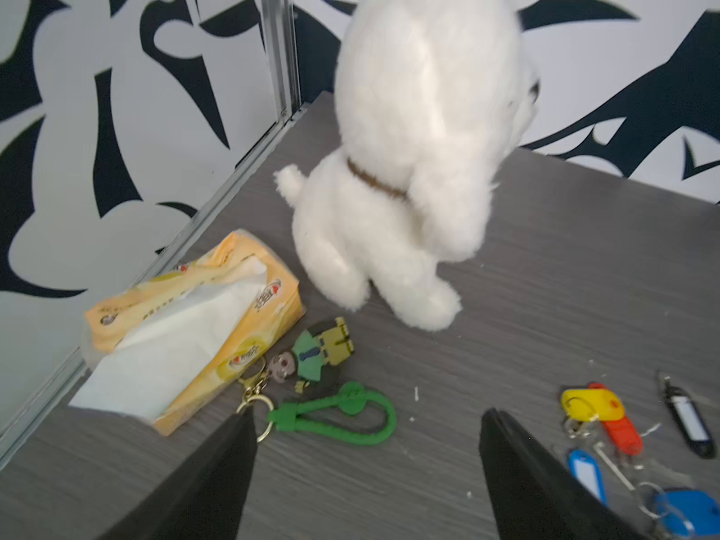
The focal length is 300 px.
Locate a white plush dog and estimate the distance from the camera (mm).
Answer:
(408,163), 159 mm

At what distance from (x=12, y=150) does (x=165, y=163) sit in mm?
129

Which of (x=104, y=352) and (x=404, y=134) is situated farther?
(x=104, y=352)

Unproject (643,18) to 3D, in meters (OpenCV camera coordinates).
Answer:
(0.324, -0.269, 0.334)

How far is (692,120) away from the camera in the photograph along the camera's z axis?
15.25 inches

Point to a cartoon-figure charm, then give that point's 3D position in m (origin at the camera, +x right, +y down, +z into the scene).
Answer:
(316, 357), at (-0.034, 0.062, 0.234)

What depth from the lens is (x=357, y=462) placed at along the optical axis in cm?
21.6

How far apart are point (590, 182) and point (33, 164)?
2.002 ft

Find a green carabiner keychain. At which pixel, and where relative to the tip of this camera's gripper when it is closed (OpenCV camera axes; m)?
(333, 420), offset (-0.020, 0.057, 0.132)

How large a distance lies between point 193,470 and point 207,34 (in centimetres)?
41.6

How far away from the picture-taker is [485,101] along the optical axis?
0.454 ft

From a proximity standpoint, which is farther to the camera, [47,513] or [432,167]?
[47,513]

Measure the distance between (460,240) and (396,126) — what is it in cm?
6.4

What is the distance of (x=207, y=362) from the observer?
0.682 ft

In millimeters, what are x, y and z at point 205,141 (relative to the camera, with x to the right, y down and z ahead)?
(-195, -152, 377)

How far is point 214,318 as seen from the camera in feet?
0.719

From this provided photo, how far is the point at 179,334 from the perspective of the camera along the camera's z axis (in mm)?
206

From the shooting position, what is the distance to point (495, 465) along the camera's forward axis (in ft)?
0.287

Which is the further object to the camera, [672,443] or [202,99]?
[202,99]

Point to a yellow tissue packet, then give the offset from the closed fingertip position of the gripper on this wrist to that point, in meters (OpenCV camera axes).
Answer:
(189, 328), offset (-0.118, -0.010, 0.113)

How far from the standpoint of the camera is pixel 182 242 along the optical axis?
0.370m
